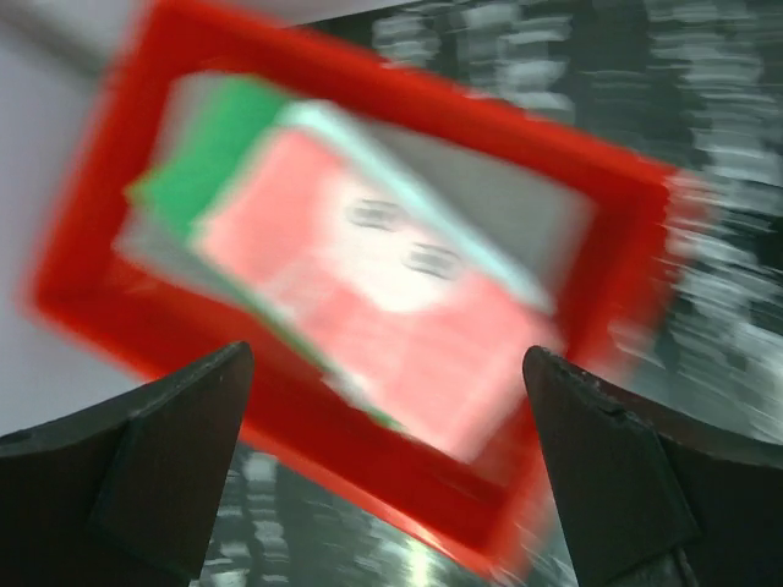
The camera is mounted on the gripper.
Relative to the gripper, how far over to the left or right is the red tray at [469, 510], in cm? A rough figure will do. 6 cm right, more or less.
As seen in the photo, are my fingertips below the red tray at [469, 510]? No.
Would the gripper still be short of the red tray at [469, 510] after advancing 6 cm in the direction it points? No.
